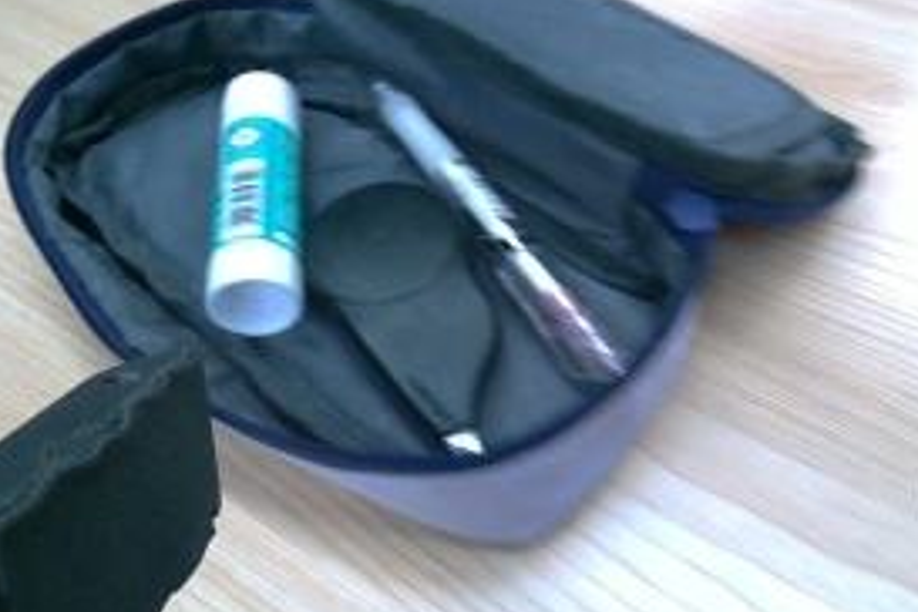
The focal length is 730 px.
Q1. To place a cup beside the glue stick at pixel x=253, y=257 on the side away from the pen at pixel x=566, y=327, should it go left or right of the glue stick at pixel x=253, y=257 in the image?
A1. Left

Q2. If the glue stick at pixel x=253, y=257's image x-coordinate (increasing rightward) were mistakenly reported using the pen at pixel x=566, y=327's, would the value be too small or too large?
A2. Too large

